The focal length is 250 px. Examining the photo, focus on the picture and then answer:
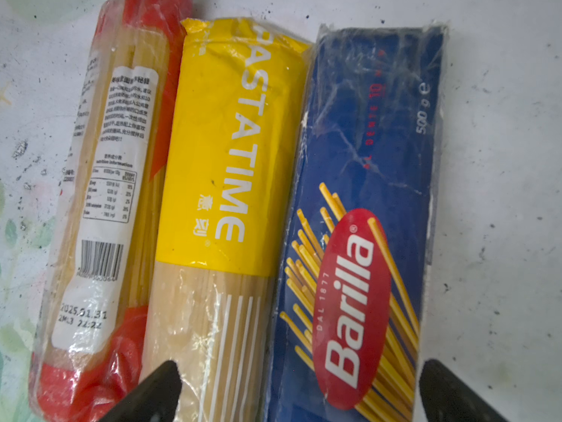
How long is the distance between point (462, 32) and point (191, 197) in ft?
0.614

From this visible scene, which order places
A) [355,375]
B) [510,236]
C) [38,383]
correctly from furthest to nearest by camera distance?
[38,383], [510,236], [355,375]

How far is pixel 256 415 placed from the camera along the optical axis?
0.138m

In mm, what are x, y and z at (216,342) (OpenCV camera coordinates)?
(-33, 63, 129)

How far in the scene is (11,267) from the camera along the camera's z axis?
22.7 centimetres

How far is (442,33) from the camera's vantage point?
122 millimetres

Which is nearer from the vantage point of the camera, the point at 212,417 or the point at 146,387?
the point at 146,387

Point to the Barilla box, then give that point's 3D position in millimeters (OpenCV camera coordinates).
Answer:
(368, 147), at (41, -27, 117)

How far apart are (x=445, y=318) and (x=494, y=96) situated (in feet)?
0.404

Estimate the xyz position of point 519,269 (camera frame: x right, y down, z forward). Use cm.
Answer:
(12.8, 2.9, 12.5)

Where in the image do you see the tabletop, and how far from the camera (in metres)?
[552, 185], 0.127 metres

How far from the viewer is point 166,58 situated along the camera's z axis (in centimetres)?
18.0

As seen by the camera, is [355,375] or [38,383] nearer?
[355,375]

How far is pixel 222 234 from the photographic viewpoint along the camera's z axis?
139 mm

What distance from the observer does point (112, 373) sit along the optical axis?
163 mm

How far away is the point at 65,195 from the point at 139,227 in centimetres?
6.0

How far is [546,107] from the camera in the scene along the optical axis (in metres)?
0.134

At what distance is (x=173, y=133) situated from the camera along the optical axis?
0.169 m

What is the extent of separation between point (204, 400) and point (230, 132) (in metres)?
0.133
